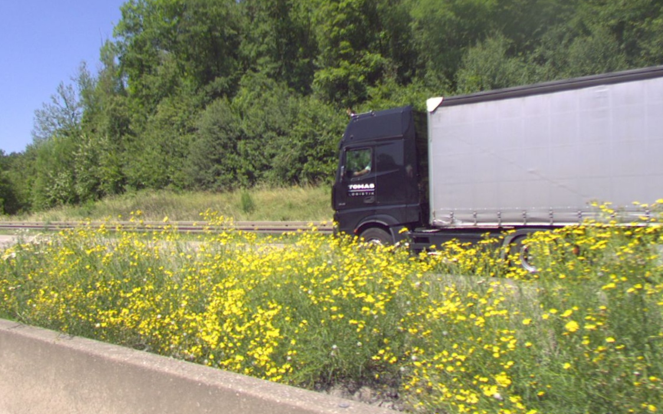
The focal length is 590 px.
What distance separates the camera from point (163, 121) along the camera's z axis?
143 feet

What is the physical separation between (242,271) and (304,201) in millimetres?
26641

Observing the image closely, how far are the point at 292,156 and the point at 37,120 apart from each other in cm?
4878

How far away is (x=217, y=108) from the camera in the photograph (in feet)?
126

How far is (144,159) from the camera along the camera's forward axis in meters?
42.5

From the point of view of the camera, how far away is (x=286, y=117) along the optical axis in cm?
3612

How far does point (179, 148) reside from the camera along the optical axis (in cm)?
4054

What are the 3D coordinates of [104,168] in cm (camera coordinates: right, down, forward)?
(-1794, -301, 4470)

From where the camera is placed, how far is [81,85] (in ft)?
187

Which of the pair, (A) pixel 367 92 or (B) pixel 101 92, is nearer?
(A) pixel 367 92

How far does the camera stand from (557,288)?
9.87ft

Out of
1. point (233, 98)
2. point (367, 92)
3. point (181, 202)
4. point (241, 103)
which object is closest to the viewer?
point (367, 92)

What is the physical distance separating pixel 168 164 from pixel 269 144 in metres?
8.90

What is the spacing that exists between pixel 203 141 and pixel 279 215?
36.6 feet

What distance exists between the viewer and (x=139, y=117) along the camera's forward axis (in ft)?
166

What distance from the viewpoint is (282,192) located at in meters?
34.5

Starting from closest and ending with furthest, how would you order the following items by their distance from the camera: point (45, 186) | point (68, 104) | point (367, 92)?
1. point (367, 92)
2. point (45, 186)
3. point (68, 104)

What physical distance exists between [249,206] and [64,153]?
89.1 feet

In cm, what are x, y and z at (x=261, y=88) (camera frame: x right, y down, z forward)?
(-521, -844, 4295)

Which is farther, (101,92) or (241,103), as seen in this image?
(101,92)

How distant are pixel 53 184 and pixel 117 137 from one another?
7234 millimetres

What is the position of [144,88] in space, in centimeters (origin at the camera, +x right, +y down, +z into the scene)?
(-1917, -1188, 5846)

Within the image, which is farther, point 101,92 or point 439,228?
point 101,92
